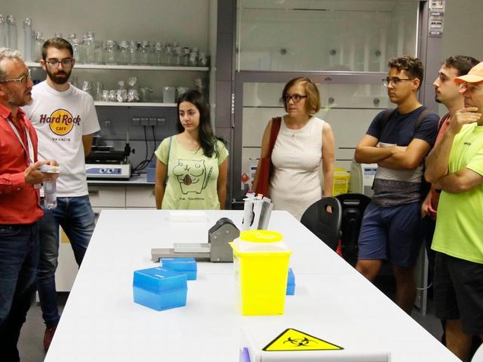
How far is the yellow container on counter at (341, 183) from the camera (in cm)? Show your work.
Opposite edges: (339, 167), (338, 195)
Physical size ≈ 21.1 cm
Size in pixels = √((339 − 338)² + (195 − 167)²) = 28 px
Focal length ≈ 660 px
Distance from the camera = focal length × physical size ÷ size in pixels = 660 × 21.1 ÷ 28 = 497.4 cm
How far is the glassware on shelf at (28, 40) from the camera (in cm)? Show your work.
Opposite edges: (28, 17), (30, 62)
Physical size ≈ 34.3 cm
Size in pixels = √((30 − 28)² + (62 − 17)²) = 45 px
Distance from the camera = focal length × physical size ÷ size in pixels = 660 × 34.3 ÷ 45 = 503.1 cm
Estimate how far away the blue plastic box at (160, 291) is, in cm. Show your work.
Opposite edges: (132, 288), (187, 288)
Physical size ≈ 15.8 cm
Size in pixels = 187 − 132 = 55 px
Distance from the camera = focal length × physical size ÷ size in pixels = 660 × 15.8 ÷ 55 = 189.6 cm
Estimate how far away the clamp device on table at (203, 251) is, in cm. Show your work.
Opposite edges: (151, 250), (232, 251)
Physical size ≈ 29.9 cm
Size in pixels = √((232 − 151)² + (251 − 250)²) = 81 px
Distance from the camera = focal length × physical size ÷ size in pixels = 660 × 29.9 ÷ 81 = 243.6 cm
